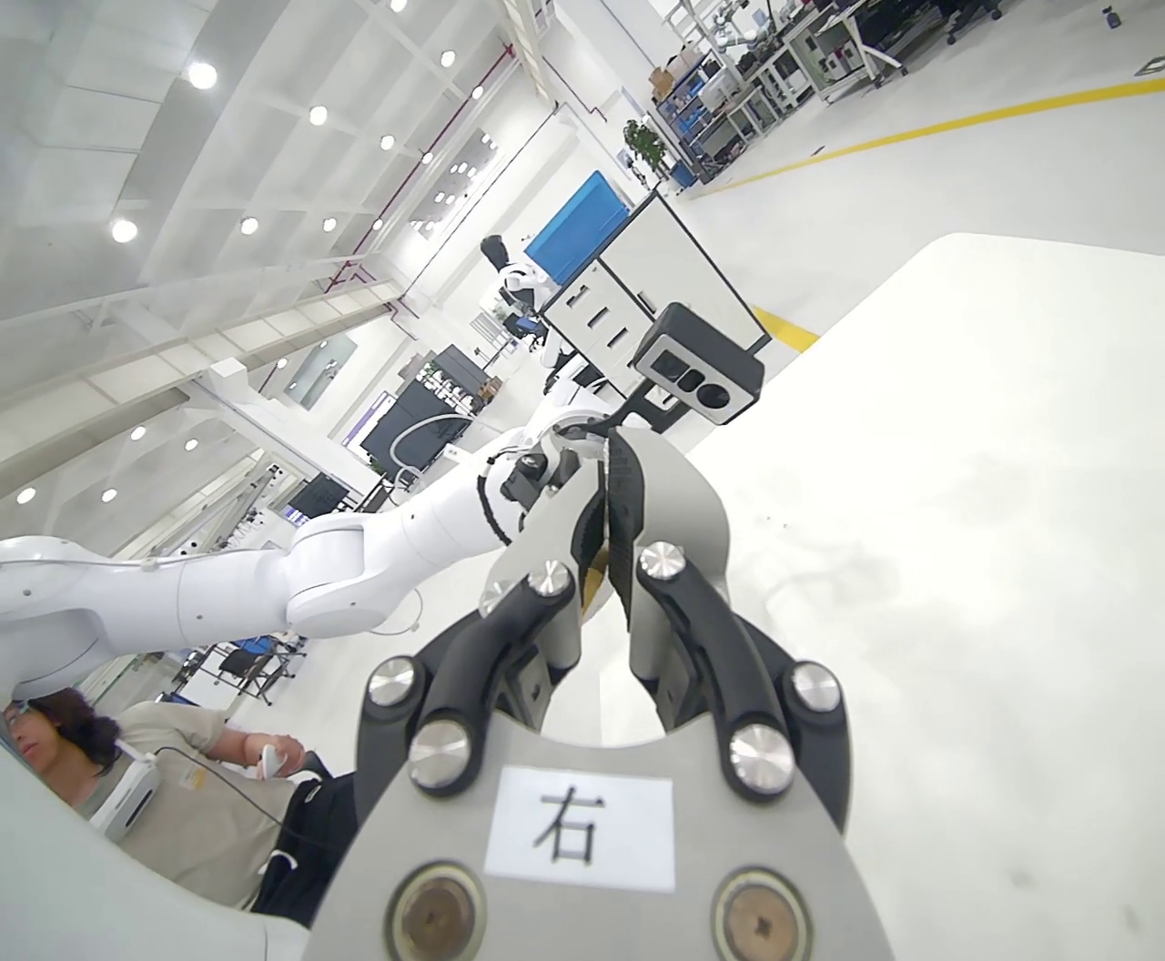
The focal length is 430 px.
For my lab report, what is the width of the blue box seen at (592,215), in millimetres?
I'd say 227 mm.
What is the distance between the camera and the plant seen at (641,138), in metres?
Its depth is about 5.508 m.
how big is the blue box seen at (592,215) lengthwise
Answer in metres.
My estimate is 0.445 m.
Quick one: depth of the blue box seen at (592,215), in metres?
It's roughly 1.854 m from the lens.
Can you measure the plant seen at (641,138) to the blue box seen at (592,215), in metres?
Approximately 4.877 m.
